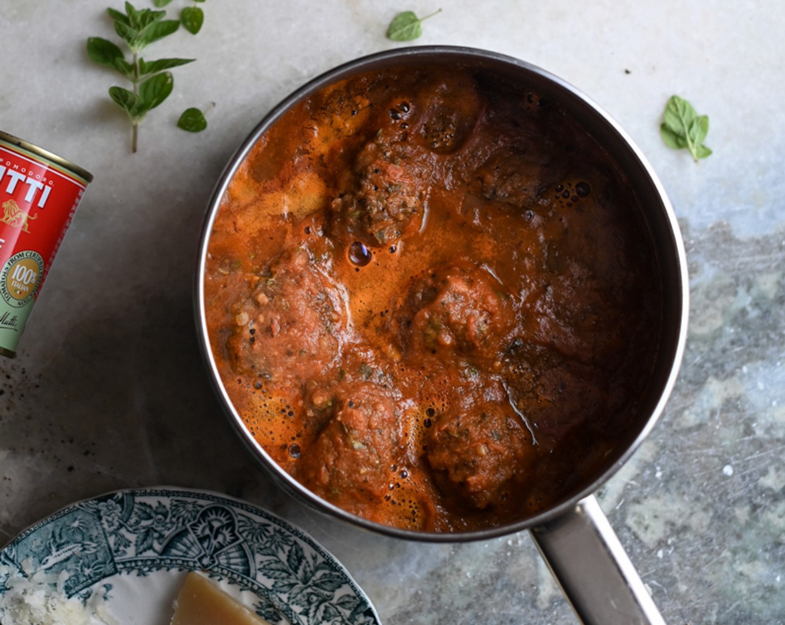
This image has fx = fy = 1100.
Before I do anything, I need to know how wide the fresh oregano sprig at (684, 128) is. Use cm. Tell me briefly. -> That'd be about 2.8 centimeters.
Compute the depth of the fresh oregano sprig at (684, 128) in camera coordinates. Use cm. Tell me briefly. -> Estimated at 60.1 centimeters.
